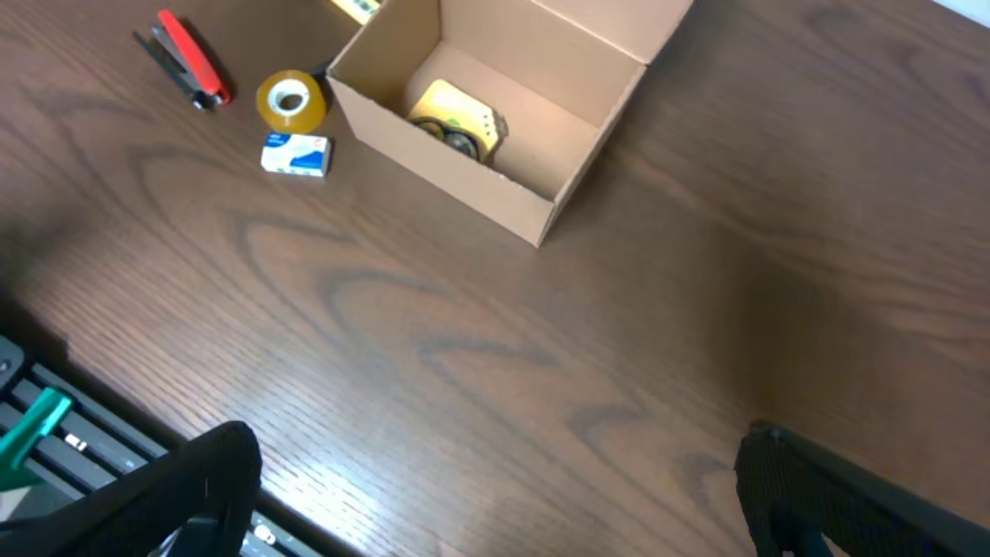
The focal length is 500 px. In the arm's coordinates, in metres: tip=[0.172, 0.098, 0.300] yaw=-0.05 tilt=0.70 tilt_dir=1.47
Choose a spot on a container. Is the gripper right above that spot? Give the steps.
Container: at (449, 170)
Going straight down, the gripper lands at: (474, 426)
Error right in the picture ≈ -0.023 m
Error up in the picture ≈ 0.191 m
Picture right, in the arm's axes = (cos(yaw), sin(yaw)) = (cos(-0.05), sin(-0.05)) = (0.999, -0.050)
Picture up, in the arm's axes = (-sin(yaw), cos(yaw)) = (0.050, 0.999)
Move = error right · picture right + error up · picture up = -0.023 · (0.999, -0.050) + 0.191 · (0.050, 0.999) = (-0.013, 0.192) m
Goal = tip + move = (0.172, 0.098) + (-0.013, 0.192) = (0.159, 0.290) m
Distance to move = √((-0.013)² + 0.192²) = 0.192 m
Lined up (within 0.02 m)? 0.192 ≥ 0.02, so no
